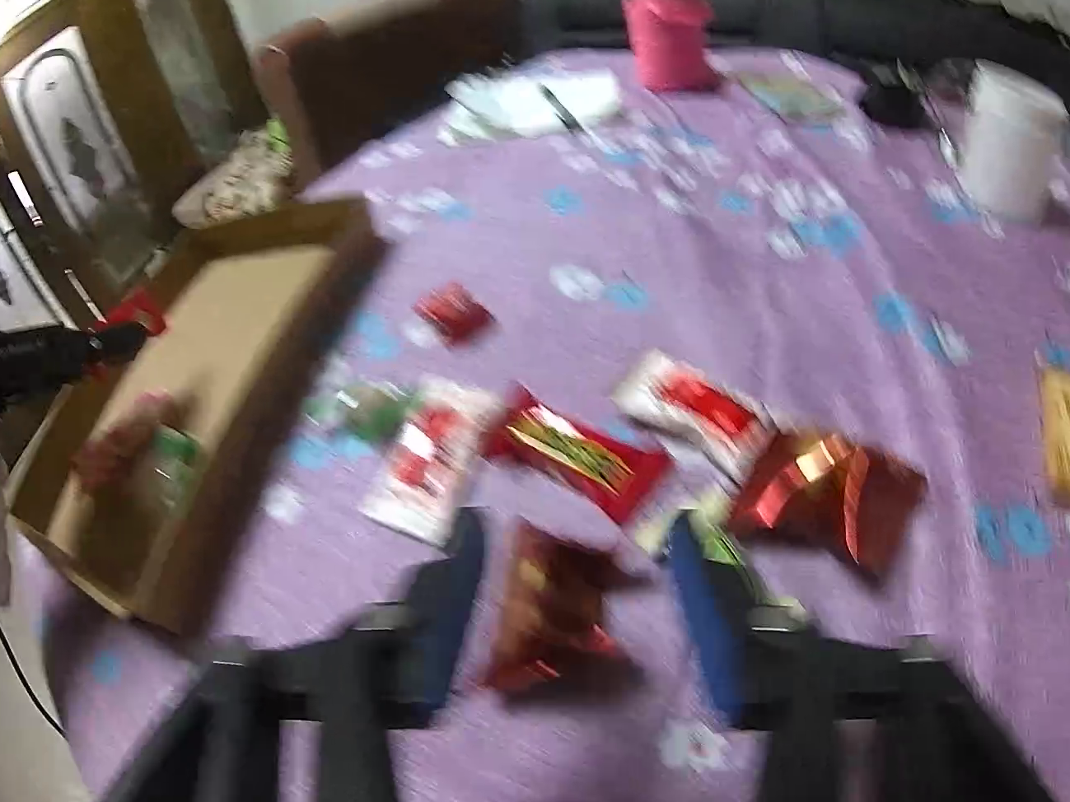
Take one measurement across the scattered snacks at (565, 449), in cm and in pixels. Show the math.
Physical size ≈ 6.6 cm
Opposite edges: (502, 416), (652, 494)
Size in pixels = √((652 − 502)² + (494 − 416)²) = 169 px
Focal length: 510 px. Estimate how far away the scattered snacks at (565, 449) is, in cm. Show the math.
Depth = focal length × physical size ÷ size in pixels = 510 × 6.6 ÷ 169 = 19.9 cm
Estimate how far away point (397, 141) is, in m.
0.464
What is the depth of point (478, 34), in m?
1.383
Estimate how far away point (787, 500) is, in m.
0.151
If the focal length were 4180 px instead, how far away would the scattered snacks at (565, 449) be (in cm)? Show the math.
Depth = focal length × physical size ÷ size in pixels = 4180 × 6.6 ÷ 169 = 163.2 cm
